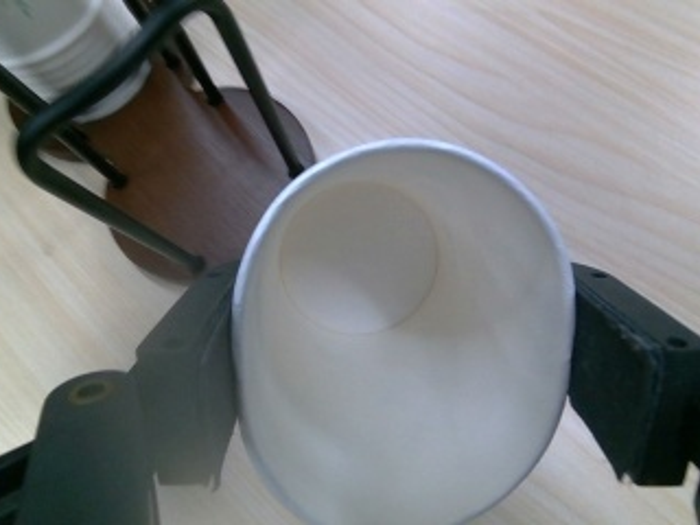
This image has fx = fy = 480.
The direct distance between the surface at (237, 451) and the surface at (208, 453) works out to 145 millimeters.
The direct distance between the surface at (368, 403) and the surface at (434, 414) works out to 17 millimeters.
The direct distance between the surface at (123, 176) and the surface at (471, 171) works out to 204 millimeters.
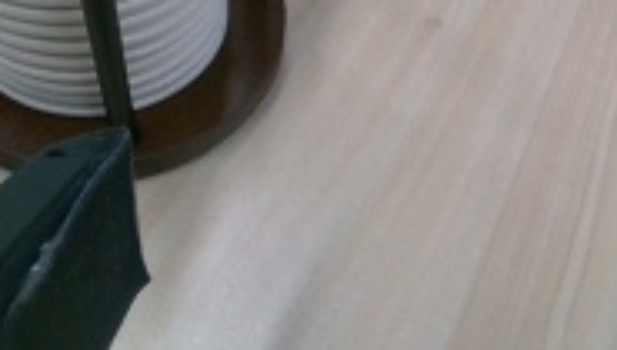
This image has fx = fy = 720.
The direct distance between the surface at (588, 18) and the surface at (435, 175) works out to 89 millimeters.
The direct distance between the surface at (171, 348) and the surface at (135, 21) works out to 77 millimeters.
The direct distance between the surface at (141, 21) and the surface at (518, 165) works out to 114 millimeters.
